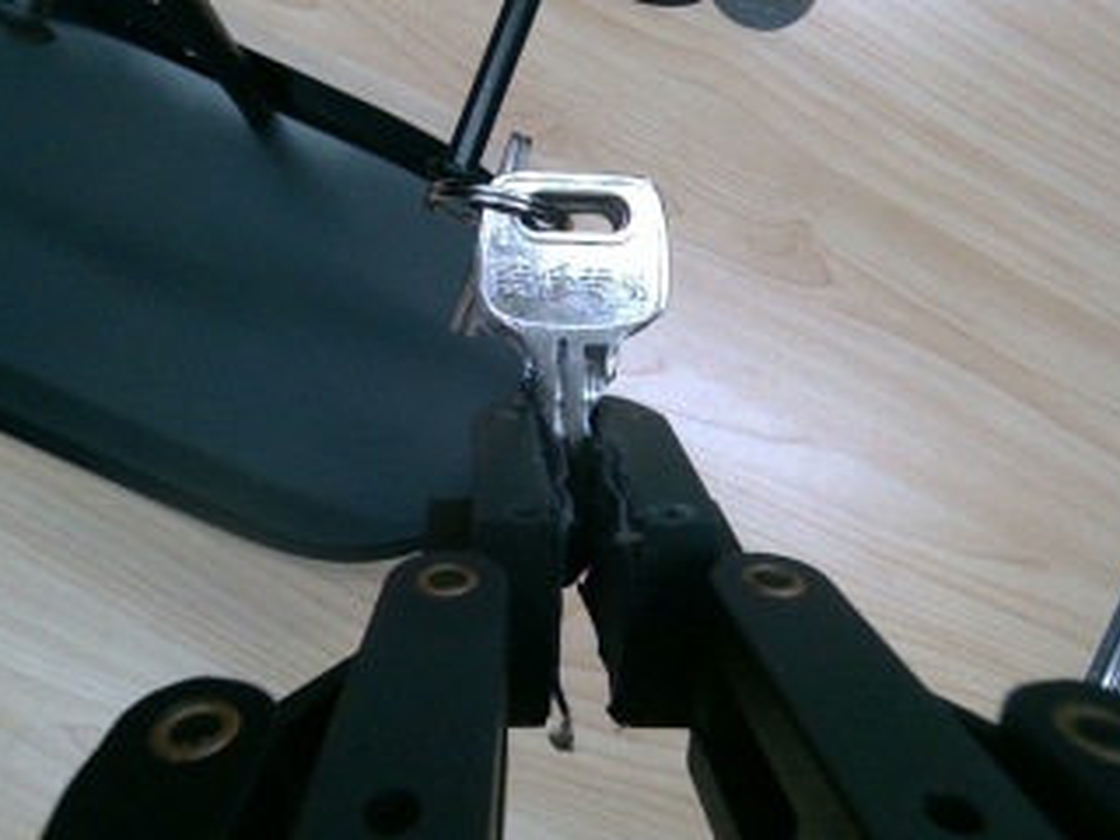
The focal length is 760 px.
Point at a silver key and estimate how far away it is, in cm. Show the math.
Pixel: (572, 285)
Opposite edges: (572, 176), (572, 446)
Size in the image = 446 − 176 = 270 px
Real size ≈ 4.1 cm
Distance from the camera = focal length × real size / size in the image = 760 × 4.1 / 270 = 11.5 cm
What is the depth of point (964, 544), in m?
0.305
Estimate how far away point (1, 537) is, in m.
0.275
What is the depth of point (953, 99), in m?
0.308
